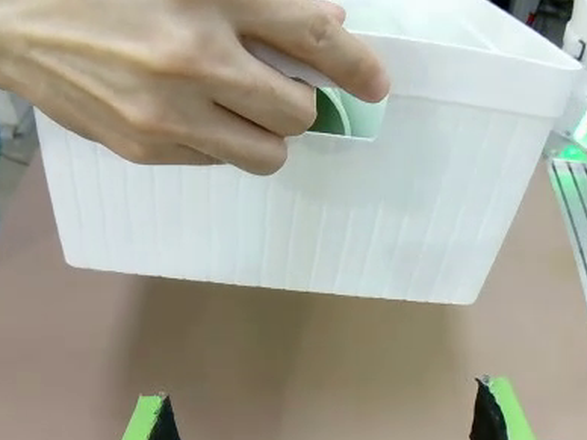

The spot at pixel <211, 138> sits 17.4 centimeters from the camera.
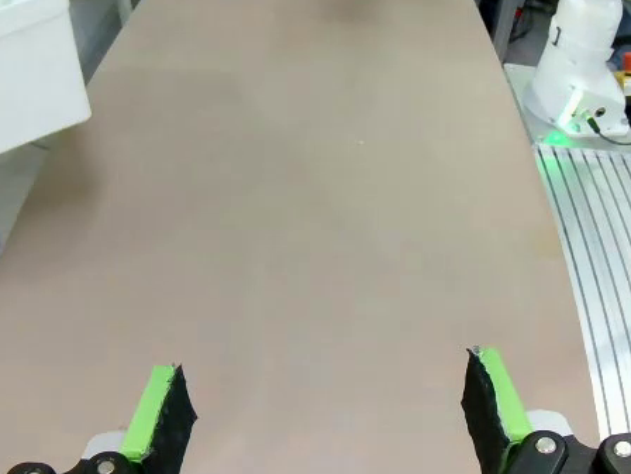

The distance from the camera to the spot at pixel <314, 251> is 50.2 centimeters.
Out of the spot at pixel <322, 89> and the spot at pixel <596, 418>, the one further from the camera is the spot at pixel <322, 89>.
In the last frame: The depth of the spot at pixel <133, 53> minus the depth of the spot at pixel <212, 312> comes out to 26.1 centimeters.
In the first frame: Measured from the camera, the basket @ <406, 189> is 27.3 centimeters away.
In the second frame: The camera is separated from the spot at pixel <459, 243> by 51.4 centimeters.
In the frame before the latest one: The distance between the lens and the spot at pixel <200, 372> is 43.2 centimeters.
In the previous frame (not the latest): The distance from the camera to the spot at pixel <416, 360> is 44.0 centimeters.
